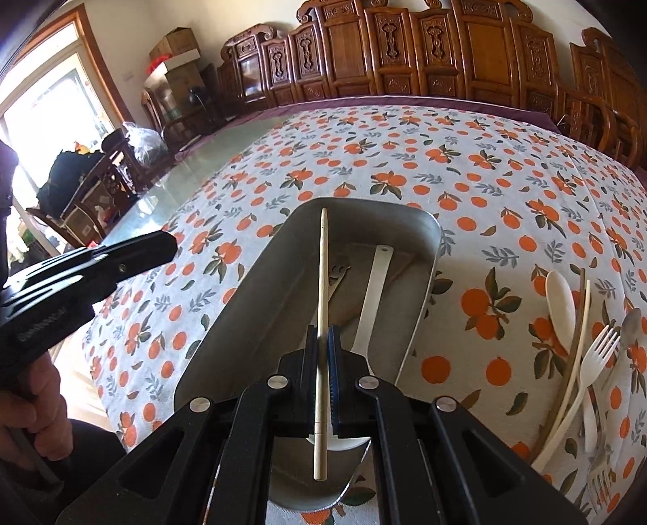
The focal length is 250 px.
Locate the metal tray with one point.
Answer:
(259, 283)

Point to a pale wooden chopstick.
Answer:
(322, 263)

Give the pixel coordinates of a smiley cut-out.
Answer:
(338,279)

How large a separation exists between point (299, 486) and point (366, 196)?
296mm

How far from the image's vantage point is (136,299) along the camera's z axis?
0.294 metres

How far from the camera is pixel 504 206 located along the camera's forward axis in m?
0.222

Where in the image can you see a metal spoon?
(631, 327)

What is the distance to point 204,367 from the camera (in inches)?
5.89

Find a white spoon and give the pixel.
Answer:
(372, 299)

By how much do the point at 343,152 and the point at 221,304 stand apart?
30.6cm

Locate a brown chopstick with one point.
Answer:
(579, 323)

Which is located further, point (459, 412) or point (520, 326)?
point (520, 326)

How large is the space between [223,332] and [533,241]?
0.968ft

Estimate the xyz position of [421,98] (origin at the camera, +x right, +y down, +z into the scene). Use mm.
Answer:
(437, -762, 831)

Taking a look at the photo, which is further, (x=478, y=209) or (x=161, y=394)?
(x=478, y=209)

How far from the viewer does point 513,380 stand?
0.412 ft

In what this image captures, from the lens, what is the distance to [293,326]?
203 mm

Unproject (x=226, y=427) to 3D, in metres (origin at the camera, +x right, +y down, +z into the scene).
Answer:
(-0.032, 0.051, 0.066)

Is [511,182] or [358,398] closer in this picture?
[358,398]

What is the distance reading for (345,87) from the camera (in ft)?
3.454

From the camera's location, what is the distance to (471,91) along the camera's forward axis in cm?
74.3

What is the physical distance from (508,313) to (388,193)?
191 mm

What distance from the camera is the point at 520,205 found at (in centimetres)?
21.6
